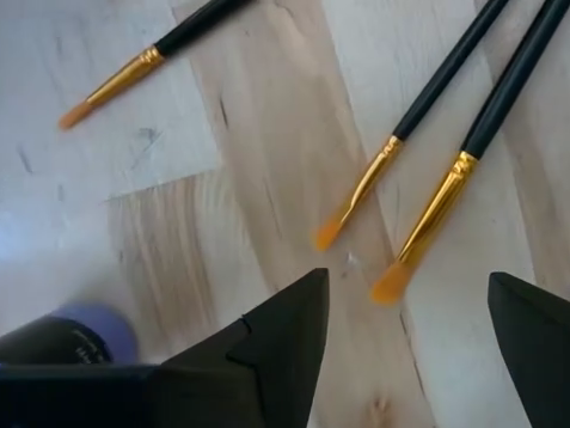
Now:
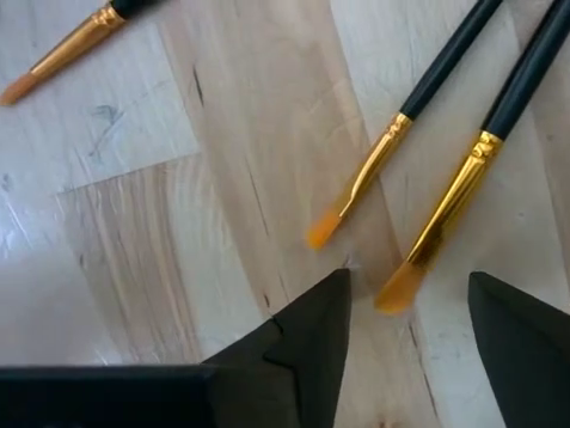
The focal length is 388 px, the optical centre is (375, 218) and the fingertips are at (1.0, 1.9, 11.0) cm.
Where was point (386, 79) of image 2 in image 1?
[381, 106]
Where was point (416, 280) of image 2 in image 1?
[406, 276]
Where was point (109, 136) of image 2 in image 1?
[148, 154]
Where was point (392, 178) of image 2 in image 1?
[386, 190]
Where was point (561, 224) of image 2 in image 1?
[529, 229]
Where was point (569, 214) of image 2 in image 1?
[536, 221]
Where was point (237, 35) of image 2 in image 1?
[257, 70]
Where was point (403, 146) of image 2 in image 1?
[395, 163]
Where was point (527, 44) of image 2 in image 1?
[498, 80]
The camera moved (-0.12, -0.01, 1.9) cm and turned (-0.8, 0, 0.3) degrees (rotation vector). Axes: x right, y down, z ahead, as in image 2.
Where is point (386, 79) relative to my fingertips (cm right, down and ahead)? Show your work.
Same point in image 1: (381, 106)
Lens distortion: small
Without the rotation = (381, 106) rotated by (0.8, 0, -0.3) degrees = (380, 100)
Parallax in y = 100 − 79 = 21 px
Pixels from centre = 100 − 218 = -118 px
Depth = (focal length × move down − pixels from centre × move ahead) / parallax = (388 × (-0.01) − (-118) × 1.9) / 21 = (-3.88 − (-224.2)) / 21 = 220.32 / 21 = 10.5 cm
Right of the camera = (x − centre x) × depth / focal length = (386 − 375) × 10.5 / 388 = 0.3 cm
Down from the camera = (y − centre y) × depth / focal length = (79 − 218) × 10.5 / 388 = -3.8 cm
From the fingertips = (right, down, depth) − fingertips = (0.3, -3.8, 10.5) − (1.0, 1.9, 11.0) = (-0.7, -5.7, -0.5) cm
Would the fingertips close on that exact spot? no
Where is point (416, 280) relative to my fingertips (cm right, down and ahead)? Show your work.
Same point in image 1: (406, 276)
Lens distortion: small
Without the rotation = (406, 276) rotated by (0.8, 0, -0.3) degrees = (406, 270)
Parallax in x = 406 − 416 = -10 px
Pixels from centre = 406 − 375 = 31 px
Depth = (focal length × move right − pixels from centre × move ahead) / parallax = (388 × (-0.12) − 31 × 1.9) / (-10) = (-46.56 − 58.9) / (-10) = -105.46 / (-10) = 10.5 cm
Right of the camera = (x − centre x) × depth / focal length = (416 − 375) × 10.5 / 388 = 1.1 cm
Down from the camera = (y − centre y) × depth / focal length = (280 − 218) × 10.5 / 388 = 1.7 cm
From the fingertips = (right, down, depth) − fingertips = (1.1, 1.7, 10.5) − (1.0, 1.9, 11.0) = (0.1, -0.2, -0.5) cm
Would the fingertips close on that exact spot? yes
